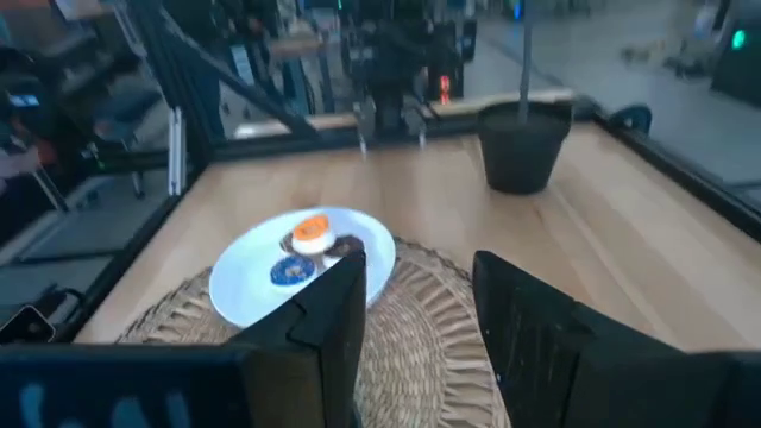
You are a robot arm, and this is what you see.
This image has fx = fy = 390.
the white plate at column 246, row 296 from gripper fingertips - 335 mm
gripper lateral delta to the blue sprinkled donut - 103 mm to the left
